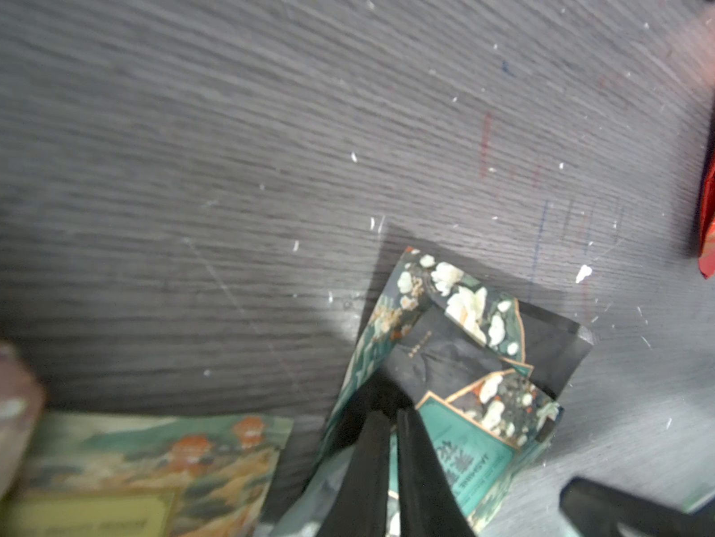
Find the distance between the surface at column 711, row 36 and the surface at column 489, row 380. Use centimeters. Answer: 19.4 centimeters.
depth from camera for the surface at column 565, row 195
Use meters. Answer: 0.110 meters.
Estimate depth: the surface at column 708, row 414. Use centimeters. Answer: 23.7 centimeters.
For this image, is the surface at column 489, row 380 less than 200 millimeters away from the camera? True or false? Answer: True.
